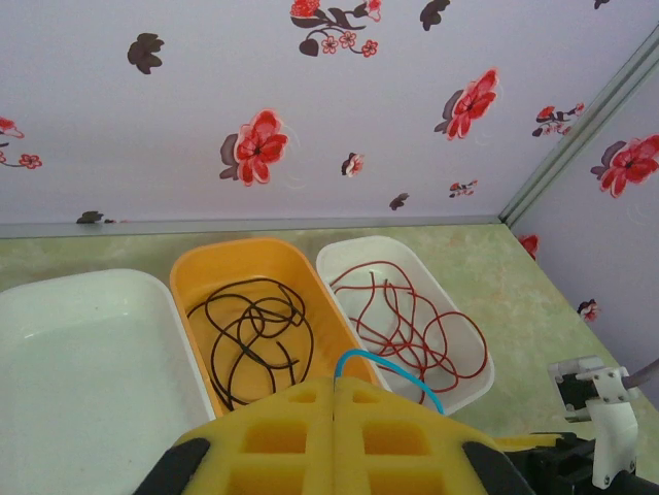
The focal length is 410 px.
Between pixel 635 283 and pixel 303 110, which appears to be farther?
pixel 635 283

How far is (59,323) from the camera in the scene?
0.402 m

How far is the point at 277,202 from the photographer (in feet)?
2.057

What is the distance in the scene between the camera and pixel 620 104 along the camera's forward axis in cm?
69.5

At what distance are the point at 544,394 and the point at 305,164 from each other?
47.2 centimetres

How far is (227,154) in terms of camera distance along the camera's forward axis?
529mm

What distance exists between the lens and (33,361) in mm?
377

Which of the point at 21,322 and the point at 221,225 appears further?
the point at 221,225

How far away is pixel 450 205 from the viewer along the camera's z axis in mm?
802

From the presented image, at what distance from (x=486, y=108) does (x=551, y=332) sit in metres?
0.378

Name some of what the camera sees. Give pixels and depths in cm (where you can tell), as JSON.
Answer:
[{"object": "light blue cable", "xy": [376, 359]}, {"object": "black cable", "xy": [248, 330]}, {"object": "orange tray", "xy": [180, 279], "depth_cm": 44.2}, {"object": "red cable", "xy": [396, 310]}]

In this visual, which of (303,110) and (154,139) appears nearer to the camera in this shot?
(154,139)

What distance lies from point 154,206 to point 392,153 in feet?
1.182

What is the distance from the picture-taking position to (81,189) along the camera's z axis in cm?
49.0

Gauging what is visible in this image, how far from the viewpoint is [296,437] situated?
72 millimetres

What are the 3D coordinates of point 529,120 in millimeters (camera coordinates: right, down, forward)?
(346, -219, 694)

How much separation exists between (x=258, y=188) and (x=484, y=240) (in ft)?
1.475

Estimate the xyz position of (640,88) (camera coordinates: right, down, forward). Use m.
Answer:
(0.523, -0.267, 0.673)
